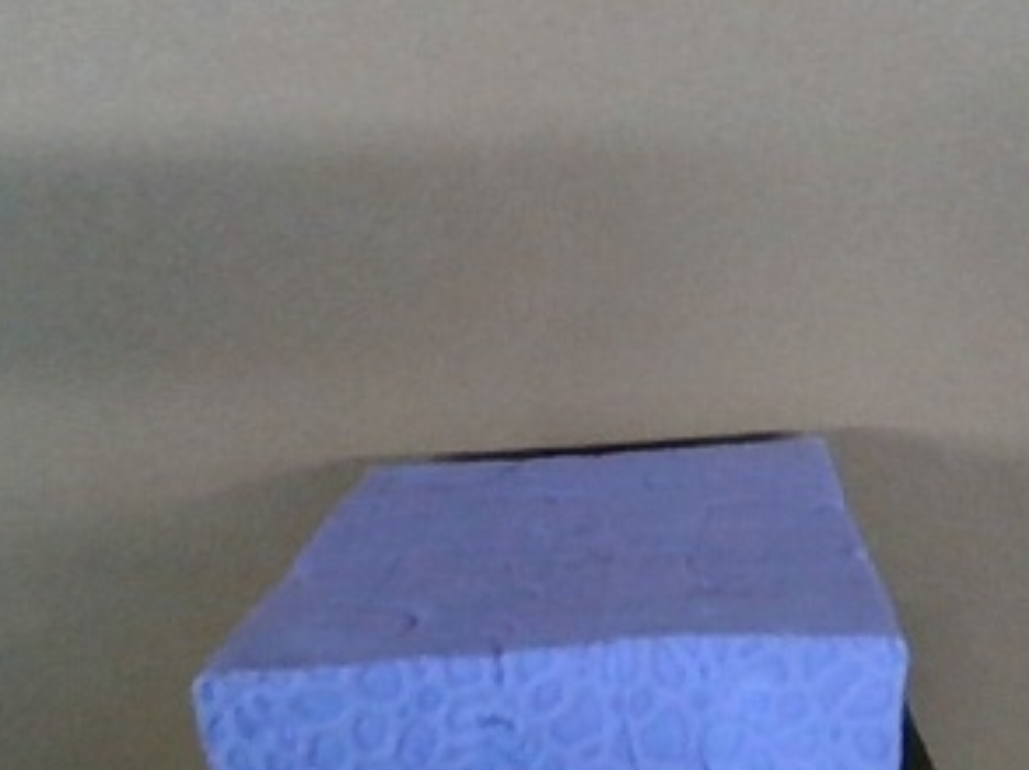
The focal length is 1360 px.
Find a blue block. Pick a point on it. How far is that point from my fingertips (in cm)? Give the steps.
Where the fingertips would meet: at (594, 705), depth ~ 16.4 cm
Blue block: at (554, 722), depth ~ 11.7 cm
Ahead = object depth - fingertip depth = 11.7 - 16.4 = -4.7 cm
Right of the fingertips ~ 0.0 cm
Down from the fingertips ~ -1.6 cm
Total distance = sqrt(ahead**2 + right**2 + down**2) = sqrt((-4.7)**2 + 0.0**2 + (-1.6)**2) = 5.0 cm
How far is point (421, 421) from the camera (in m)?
0.186
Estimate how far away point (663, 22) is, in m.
0.176
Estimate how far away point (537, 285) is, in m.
0.183
